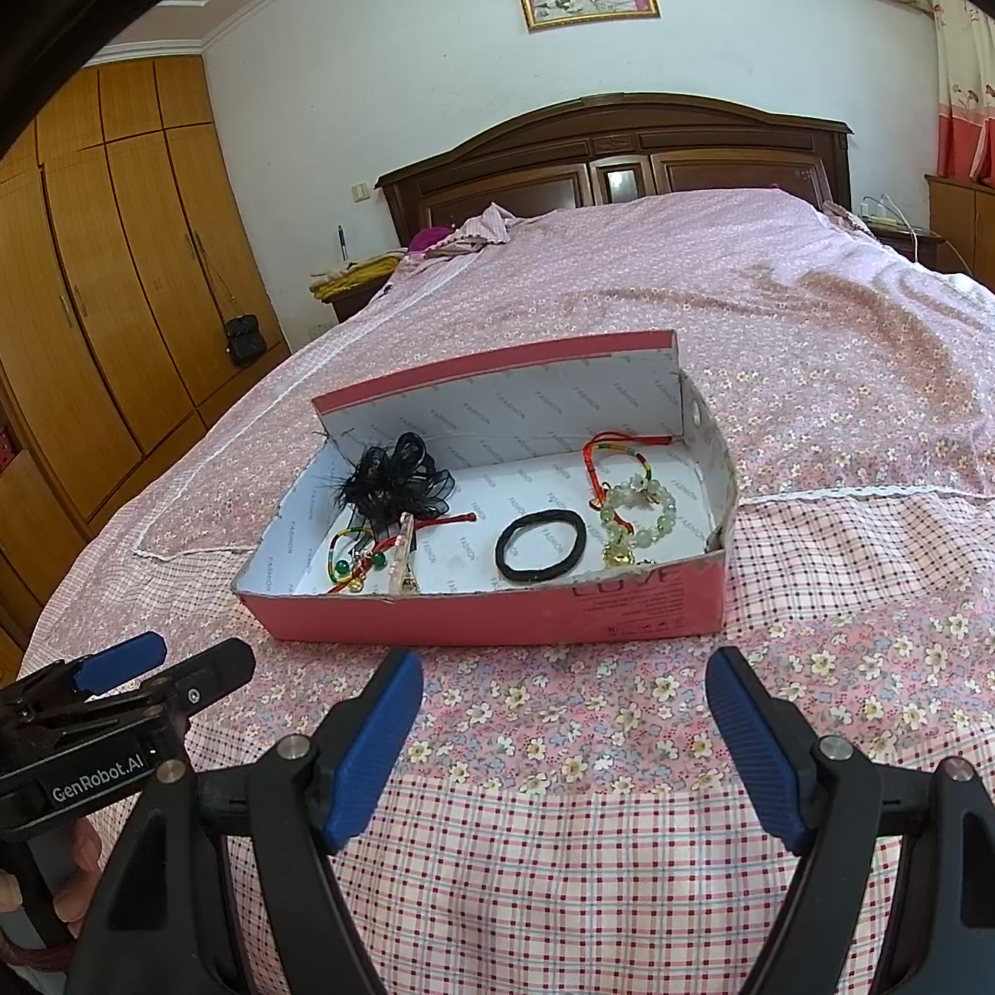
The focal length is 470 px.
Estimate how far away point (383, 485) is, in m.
0.298
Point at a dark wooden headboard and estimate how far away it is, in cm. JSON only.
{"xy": [613, 146], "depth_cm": 143.2}
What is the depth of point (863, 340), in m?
0.376
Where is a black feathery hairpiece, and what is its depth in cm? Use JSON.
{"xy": [388, 485], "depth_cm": 29.5}
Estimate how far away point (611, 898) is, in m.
0.123
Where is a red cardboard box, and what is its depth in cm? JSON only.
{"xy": [507, 419], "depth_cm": 32.5}
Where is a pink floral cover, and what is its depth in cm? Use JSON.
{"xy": [953, 543], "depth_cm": 18.3}
